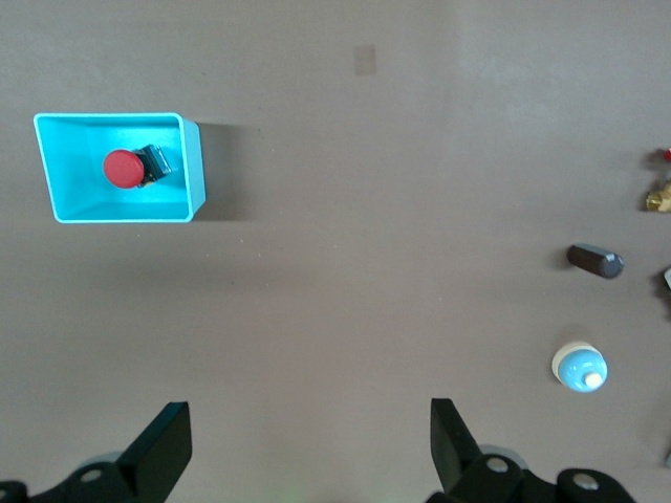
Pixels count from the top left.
### in my own camera frame should I move up or down so I'm pointing straight at the red button at (122, 167)
Tell me briefly.
Should be up.

### How far across, left or right, is the red button at (122, 167) from the jaws? Round it. Reply in plain English.
Roughly 20 cm to the left for the red button at (122, 167).

### How far in front of the end effector tip, along its axis, is the red button at (122, 167)? Round it. Tell me briefly.
Approximately 24 cm.

